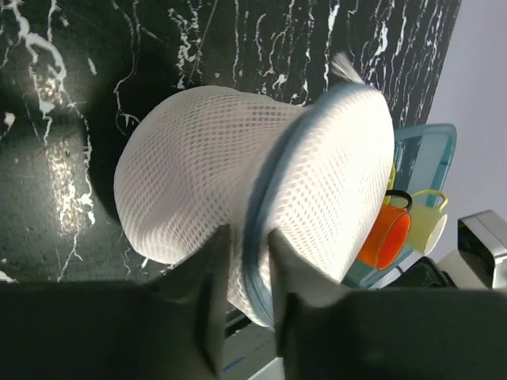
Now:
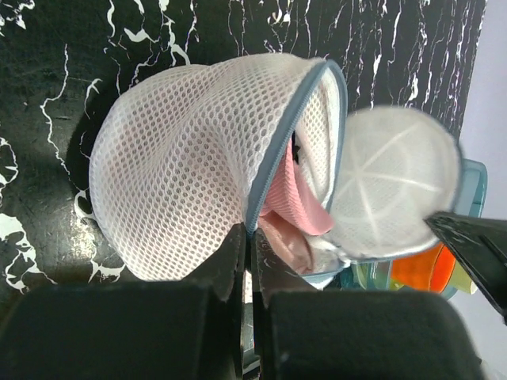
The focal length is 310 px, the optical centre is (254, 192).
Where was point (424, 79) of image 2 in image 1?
[396, 27]
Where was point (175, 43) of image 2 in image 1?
[29, 31]
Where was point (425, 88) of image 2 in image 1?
[397, 37]
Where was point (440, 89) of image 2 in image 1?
[417, 35]
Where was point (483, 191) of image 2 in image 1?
[451, 153]
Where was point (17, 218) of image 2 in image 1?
out of view
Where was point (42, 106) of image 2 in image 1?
out of view
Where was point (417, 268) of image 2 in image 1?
[365, 246]
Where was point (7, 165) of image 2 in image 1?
out of view
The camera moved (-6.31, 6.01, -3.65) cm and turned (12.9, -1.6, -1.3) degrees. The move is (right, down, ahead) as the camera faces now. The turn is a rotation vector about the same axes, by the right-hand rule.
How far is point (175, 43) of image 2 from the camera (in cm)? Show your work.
In image 1: (29, 31)
Lens distortion: small
Corrected for the turn = (29, 31) rotated by (-12.9, 1.6, 1.3) degrees = (63, 109)
Shift in x = 63 - 175 = -112 px
Pixels from centre = 63 - 254 = -191 px
Depth = (focal length * move right - pixels from centre * move ahead) / shift = (310 * (-6.31) - (-191) * (-3.65)) / (-112) = (-1956.1 - 697.15) / (-112) = -2653.25 / (-112) = 23.7 cm
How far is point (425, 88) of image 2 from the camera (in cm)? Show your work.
In image 1: (397, 37)
Lens distortion: small
Corrected for the turn = (397, 37) rotated by (-12.9, 1.6, 1.3) degrees = (398, 118)
Shift in y = 118 - 88 = 30 px
Pixels from centre = 118 - 192 = -74 px
Depth = (focal length * move down - pixels from centre * move ahead) / shift = (310 * 6.01 - (-74) * (-3.65)) / 30 = (1863.1 - 270.1) / 30 = 1593 / 30 = 53.1 cm
